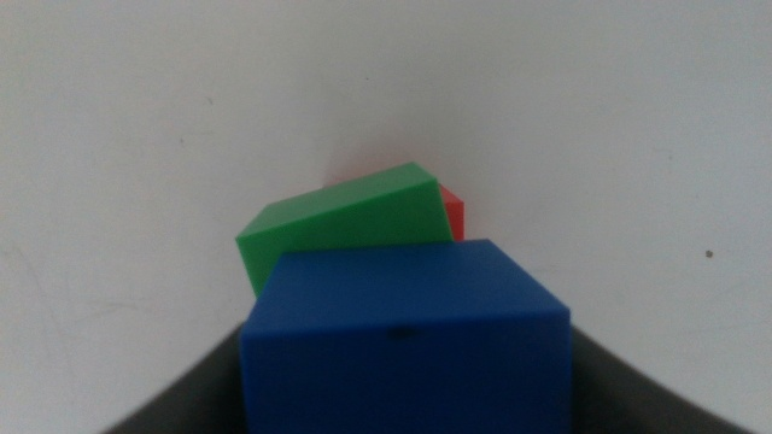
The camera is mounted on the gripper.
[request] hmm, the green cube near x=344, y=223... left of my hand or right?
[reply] Left.
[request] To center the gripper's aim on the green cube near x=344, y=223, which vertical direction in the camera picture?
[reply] Up.
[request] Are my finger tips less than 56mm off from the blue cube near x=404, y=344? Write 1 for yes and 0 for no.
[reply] 1
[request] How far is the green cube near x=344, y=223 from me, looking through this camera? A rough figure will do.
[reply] About 130mm.
